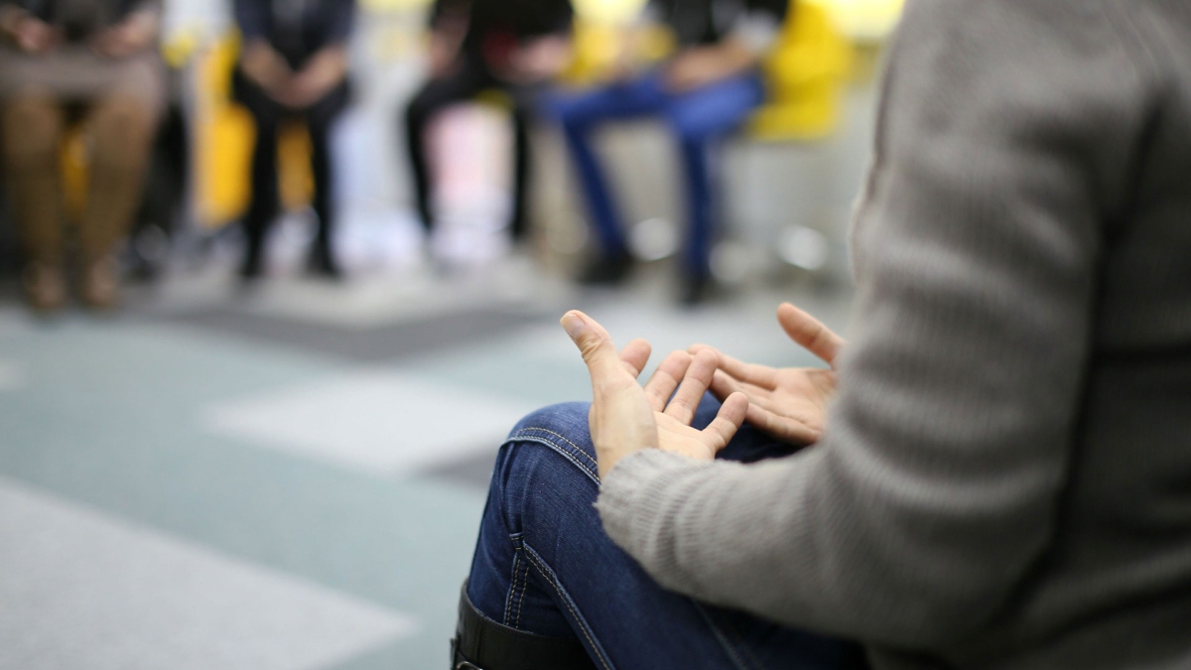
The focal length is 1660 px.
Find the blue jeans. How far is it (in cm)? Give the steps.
Position in the image: (599, 579)
Endpoints: (488, 492), (850, 668)
Size in the image = √((850 − 488)² + (668 − 492)²) = 403 px
Actual size ≈ 40.9 cm
Depth = focal length × actual size ÷ size in the image = 1660 × 40.9 ÷ 403 = 168.5 cm
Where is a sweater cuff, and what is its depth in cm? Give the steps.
Position in the image: (635, 492)
Endpoints: (606, 532), (667, 452)
Size in the image = √((667 − 606)² + (532 − 452)²) = 101 px
Actual size ≈ 9.8 cm
Depth = focal length × actual size ÷ size in the image = 1660 × 9.8 ÷ 101 = 161.1 cm
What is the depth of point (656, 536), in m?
1.599
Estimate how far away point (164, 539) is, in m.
2.313
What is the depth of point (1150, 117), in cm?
148.8
